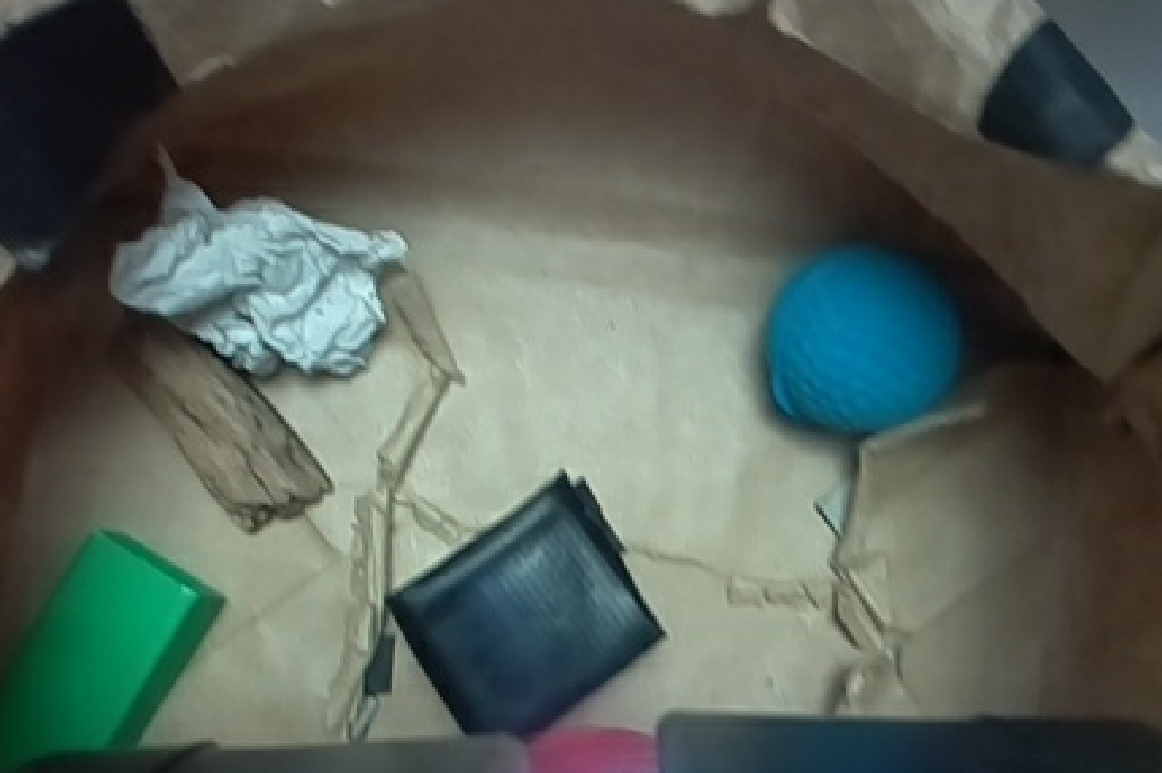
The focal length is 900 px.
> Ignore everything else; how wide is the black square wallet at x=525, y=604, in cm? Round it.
5 cm
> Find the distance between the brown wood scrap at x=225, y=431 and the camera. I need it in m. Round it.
0.19 m
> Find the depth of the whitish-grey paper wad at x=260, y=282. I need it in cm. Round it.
18 cm
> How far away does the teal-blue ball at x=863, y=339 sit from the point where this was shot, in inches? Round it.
7 in
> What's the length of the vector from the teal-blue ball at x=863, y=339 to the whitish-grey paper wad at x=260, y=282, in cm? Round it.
12 cm
